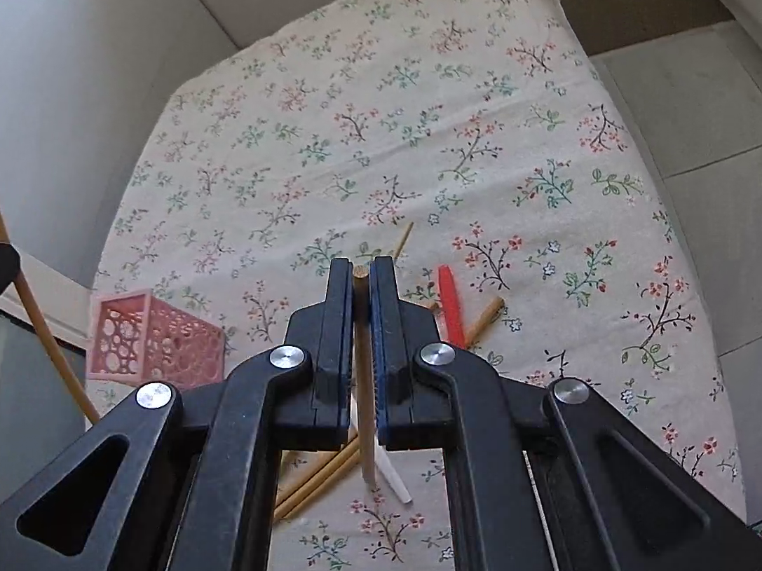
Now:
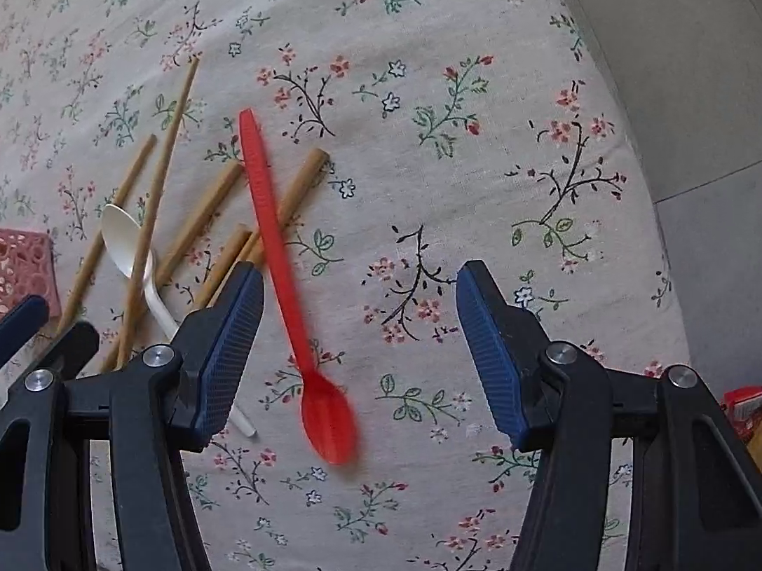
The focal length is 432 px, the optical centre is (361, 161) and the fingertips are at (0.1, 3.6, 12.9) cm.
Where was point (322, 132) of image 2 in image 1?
[500, 286]
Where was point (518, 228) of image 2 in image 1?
[626, 351]
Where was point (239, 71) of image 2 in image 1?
[437, 236]
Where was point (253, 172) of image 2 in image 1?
[448, 310]
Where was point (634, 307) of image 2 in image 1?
[697, 401]
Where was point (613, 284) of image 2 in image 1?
[684, 386]
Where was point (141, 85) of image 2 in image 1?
[344, 232]
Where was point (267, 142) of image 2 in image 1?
[459, 290]
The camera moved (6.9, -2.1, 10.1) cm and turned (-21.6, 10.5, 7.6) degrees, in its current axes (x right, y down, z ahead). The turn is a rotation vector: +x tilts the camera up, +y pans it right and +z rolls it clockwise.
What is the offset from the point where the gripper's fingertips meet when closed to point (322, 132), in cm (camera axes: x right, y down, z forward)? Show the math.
Same point in image 1: (500, 286)
Lens distortion: too large to triangulate
Depth by eye ≈ 22.0 cm
Right of the camera = (x − centre x) × depth ÷ focal length = (322 − 361) × 22.0 ÷ 432 = -2.0 cm
Down from the camera = (y − centre y) × depth ÷ focal length = (132 − 161) × 22.0 ÷ 432 = -1.5 cm
Offset = (right, down, depth) − fingertips = (-2.0, -1.5, 22.0) − (0.1, 3.6, 12.9) = (-2.1, -5.1, 9.1) cm
Between the fingers? no
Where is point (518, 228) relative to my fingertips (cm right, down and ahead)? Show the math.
Same point in image 1: (626, 351)
Lens distortion: too large to triangulate
Depth by eye ≈ 18.2 cm
Right of the camera ≈ 7.0 cm
Down from the camera ≈ 3.0 cm
Offset = (right, down, depth) − fingertips = (7.0, 3.0, 18.2) − (0.1, 3.6, 12.9) = (6.9, -0.6, 5.3) cm
Between the fingers? no
